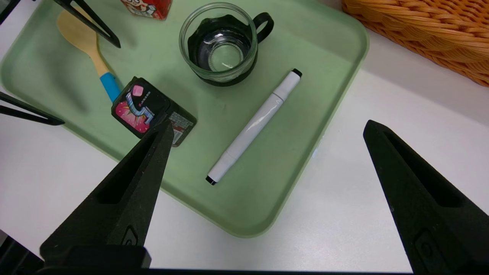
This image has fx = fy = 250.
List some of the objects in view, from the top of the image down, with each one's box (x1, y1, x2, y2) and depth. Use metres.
- green tray: [0, 0, 369, 237], 0.282 m
- orange wicker basket: [342, 0, 489, 87], 0.187 m
- glass cup: [179, 2, 274, 86], 0.282 m
- wooden spoon: [57, 7, 120, 102], 0.305 m
- white marker pen: [206, 69, 302, 185], 0.263 m
- black gum box: [112, 77, 197, 147], 0.206 m

